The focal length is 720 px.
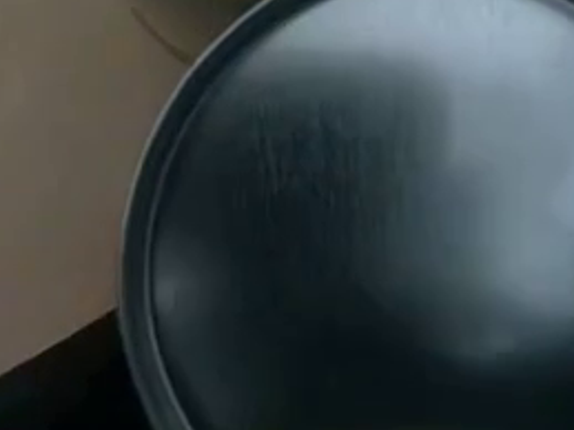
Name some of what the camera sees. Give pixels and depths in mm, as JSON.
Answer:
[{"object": "silver-lidded can", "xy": [455, 260], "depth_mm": 71}]

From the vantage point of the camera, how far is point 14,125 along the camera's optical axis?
169 mm

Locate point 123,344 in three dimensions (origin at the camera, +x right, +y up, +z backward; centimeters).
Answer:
(-1.7, -1.4, -7.8)

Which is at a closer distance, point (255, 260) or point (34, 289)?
point (255, 260)

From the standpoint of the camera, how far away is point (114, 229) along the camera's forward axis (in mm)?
172

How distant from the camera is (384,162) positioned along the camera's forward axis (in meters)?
0.072

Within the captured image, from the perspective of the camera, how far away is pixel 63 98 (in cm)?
16.9

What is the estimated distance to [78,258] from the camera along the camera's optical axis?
0.565ft

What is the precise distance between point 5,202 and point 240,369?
0.377 ft

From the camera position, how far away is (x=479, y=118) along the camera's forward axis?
0.235ft

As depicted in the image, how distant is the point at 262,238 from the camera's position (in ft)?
0.239

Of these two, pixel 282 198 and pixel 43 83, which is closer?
pixel 282 198

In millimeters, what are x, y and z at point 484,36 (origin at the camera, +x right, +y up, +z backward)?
(20, 18, -72)

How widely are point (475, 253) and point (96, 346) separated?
42mm

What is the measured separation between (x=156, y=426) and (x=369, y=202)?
0.030 meters

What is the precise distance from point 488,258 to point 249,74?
0.031 metres

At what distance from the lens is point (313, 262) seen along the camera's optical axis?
0.073 meters
